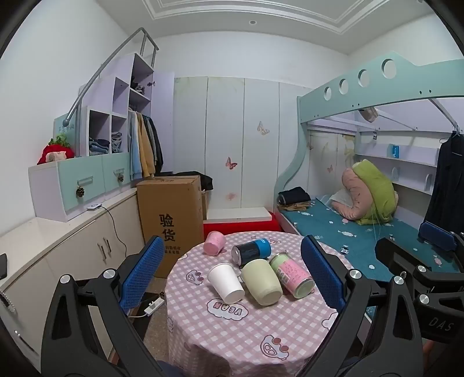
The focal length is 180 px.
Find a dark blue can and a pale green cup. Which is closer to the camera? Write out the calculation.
Dark blue can: at (251, 251), depth: about 50.6 cm
Pale green cup: at (262, 286), depth: about 34.7 cm
Depths: 34.7 < 50.6
Closer: pale green cup
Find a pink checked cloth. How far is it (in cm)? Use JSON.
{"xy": [246, 328], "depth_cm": 28.5}
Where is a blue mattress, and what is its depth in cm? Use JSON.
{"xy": [362, 232], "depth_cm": 116.1}
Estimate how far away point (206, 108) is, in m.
1.762
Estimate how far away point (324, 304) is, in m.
0.319
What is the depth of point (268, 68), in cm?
172.0
